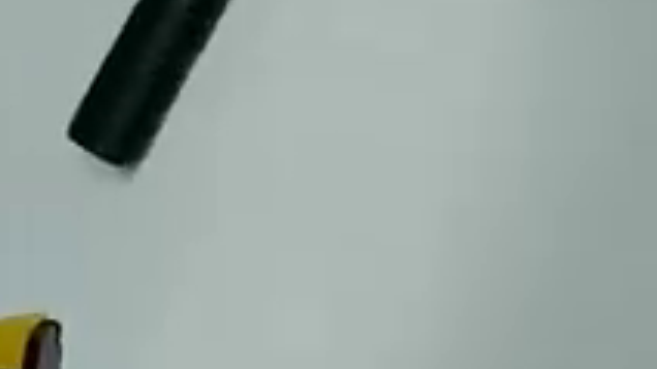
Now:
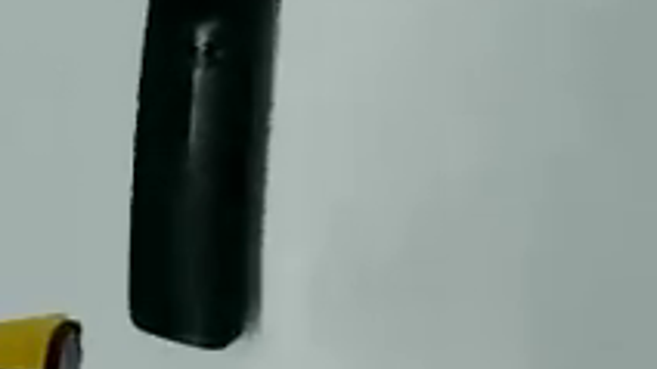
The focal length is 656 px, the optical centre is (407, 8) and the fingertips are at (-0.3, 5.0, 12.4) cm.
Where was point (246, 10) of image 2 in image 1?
out of view
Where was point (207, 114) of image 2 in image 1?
[171, 32]
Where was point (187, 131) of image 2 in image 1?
[152, 41]
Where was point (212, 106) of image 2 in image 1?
[177, 27]
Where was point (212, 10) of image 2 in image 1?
out of view
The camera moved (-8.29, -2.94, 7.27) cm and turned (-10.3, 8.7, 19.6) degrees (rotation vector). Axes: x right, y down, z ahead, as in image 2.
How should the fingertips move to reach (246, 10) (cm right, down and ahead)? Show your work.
Match in image 1: out of view, so can't triangulate
Estimated depth ≈ 19.1 cm
Right of the camera = (x - centre x) · depth / focal length = (246 - 407) · 19.1 / 656 = -4.7 cm
Down from the camera = (y - centre y) · depth / focal length = (10 - 8) · 19.1 / 656 = 0.1 cm
From the fingertips = (right, down, depth) - fingertips = (-4.7, 0.1, 19.1) - (-0.3, 5.0, 12.4) = (-4.4, -4.9, 6.7) cm
Between the fingers? no
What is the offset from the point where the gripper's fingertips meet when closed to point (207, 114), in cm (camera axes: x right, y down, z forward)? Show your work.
Match in image 1: (171, 32)
Lens distortion: small
Corrected for the turn = (171, 32) rotated by (10.3, -8.7, -19.6) degrees = (57, 14)
Disparity in x = 57 - 207 = -150 px
Pixels from centre = 57 - 407 = -350 px
Depth = (focal length · move right - pixels from centre · move ahead) / disparity = (656 · (-8.29) - (-350) · 7.27) / (-150) = (-5438.24 - (-2544.5)) / (-150) = -2893.74 / (-150) = 19.3 cm
Right of the camera ≈ -6.1 cm
Down from the camera ≈ 3.2 cm
From the fingertips = (right, down, depth) - fingertips = (-6.1, 3.2, 19.3) - (-0.3, 5.0, 12.4) = (-5.8, -1.8, 6.9) cm
Between the fingers? no
